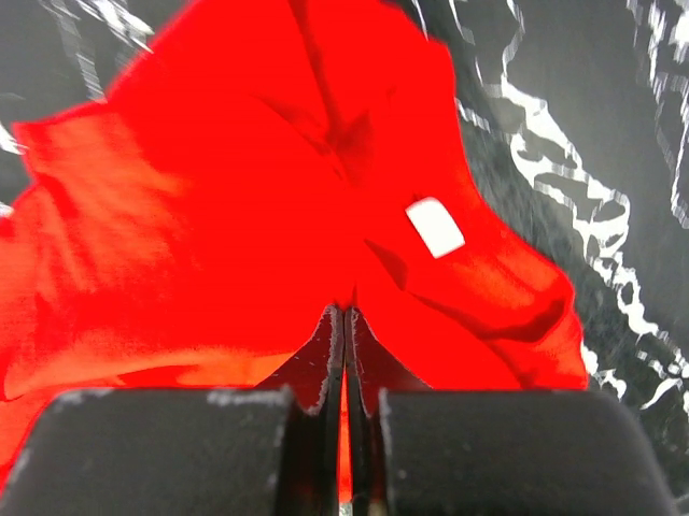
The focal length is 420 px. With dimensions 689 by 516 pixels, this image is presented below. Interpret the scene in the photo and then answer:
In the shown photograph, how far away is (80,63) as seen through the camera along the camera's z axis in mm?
201

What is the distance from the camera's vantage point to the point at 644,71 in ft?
0.61

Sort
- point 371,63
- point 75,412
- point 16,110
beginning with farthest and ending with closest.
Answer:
point 16,110 → point 371,63 → point 75,412

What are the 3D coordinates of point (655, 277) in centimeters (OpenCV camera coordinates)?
(15.8, 0.8, 21.5)

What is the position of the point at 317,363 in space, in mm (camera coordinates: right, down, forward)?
(-7, 23, 94)

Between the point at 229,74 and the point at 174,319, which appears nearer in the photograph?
the point at 229,74

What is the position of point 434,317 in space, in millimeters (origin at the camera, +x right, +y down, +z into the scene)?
(45, 29, 224)

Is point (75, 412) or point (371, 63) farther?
point (371, 63)

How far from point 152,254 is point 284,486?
20.2cm

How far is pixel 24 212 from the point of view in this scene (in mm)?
220

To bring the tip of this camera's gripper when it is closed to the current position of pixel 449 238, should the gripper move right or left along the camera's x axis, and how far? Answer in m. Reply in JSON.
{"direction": "right", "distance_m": 0.049}

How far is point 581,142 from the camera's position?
0.20 m

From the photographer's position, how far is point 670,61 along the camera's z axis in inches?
7.23

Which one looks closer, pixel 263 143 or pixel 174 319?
pixel 263 143

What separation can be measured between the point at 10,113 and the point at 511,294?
27.1 centimetres

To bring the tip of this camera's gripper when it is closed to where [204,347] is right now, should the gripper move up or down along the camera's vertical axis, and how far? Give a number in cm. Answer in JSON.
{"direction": "down", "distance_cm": 2.5}

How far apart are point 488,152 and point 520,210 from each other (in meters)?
0.03

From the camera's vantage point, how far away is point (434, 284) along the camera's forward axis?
0.22 metres

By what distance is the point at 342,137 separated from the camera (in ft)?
0.64

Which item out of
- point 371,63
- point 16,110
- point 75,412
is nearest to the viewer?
point 75,412

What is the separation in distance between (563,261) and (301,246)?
13.4cm

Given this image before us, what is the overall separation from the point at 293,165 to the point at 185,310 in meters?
0.09

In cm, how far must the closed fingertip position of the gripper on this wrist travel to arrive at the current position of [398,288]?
8.0

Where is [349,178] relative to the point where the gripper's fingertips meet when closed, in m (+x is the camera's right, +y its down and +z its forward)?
(0.002, -0.059, 0.053)

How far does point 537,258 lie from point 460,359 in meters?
0.07

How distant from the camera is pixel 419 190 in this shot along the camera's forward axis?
0.20 metres

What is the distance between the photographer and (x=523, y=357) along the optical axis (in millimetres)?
222
